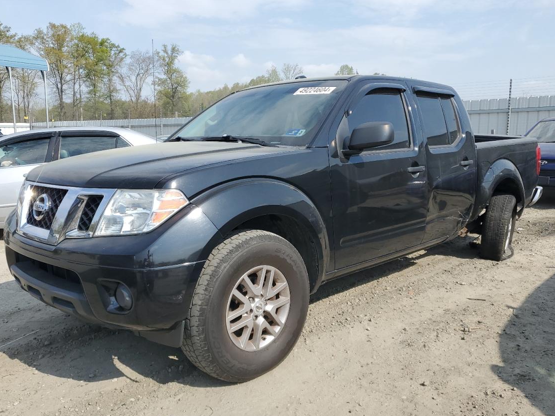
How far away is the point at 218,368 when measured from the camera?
8.57ft

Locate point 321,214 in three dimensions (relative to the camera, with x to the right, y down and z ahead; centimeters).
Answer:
(29, 5, 316)

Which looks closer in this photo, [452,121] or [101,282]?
[101,282]

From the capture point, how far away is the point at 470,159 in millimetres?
4659

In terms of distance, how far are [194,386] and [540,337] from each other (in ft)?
7.92

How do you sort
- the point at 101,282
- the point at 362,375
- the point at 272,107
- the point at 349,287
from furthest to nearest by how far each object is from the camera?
the point at 349,287 → the point at 272,107 → the point at 362,375 → the point at 101,282

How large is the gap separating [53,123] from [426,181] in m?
24.7

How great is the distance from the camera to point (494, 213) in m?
5.11

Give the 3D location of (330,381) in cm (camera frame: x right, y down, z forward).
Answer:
(32, 102, 282)

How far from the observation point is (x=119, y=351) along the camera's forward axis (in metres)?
3.24

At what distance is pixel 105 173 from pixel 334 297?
234 cm

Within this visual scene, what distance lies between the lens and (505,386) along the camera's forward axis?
2.72m

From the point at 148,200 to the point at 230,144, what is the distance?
1.06 metres

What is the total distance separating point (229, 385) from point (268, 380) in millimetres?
234

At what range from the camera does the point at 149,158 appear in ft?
9.74

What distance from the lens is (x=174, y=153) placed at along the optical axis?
3074mm

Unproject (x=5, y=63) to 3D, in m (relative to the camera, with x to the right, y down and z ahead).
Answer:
(-8.27, -4.38, 14.79)

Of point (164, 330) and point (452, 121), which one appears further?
point (452, 121)

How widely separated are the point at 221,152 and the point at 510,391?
2.20 metres

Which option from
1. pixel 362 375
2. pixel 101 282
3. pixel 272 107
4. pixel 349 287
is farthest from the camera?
pixel 349 287

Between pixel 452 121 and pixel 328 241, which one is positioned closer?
pixel 328 241

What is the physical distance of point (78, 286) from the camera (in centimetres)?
256

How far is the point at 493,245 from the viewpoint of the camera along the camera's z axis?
5.19 m
